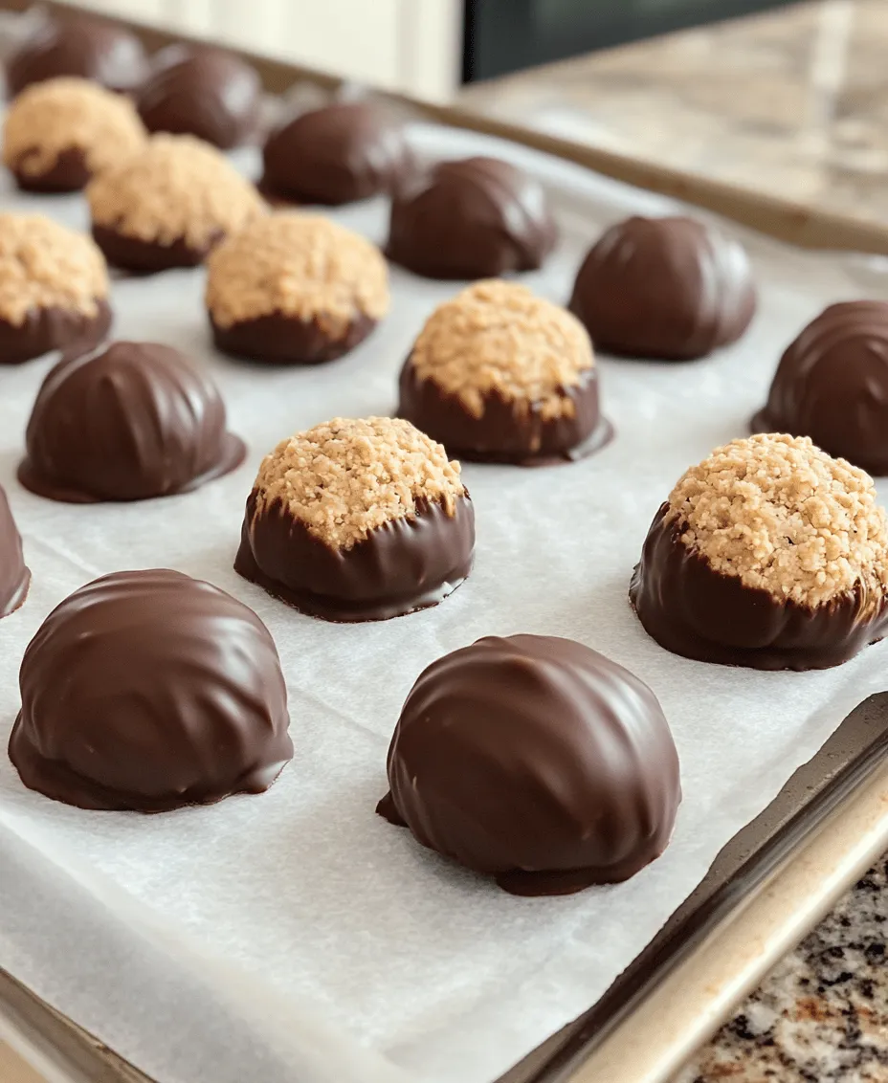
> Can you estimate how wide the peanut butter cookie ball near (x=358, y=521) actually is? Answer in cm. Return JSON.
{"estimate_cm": 3.8}
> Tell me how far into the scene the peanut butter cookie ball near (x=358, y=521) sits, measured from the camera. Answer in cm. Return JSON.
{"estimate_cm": 37.2}
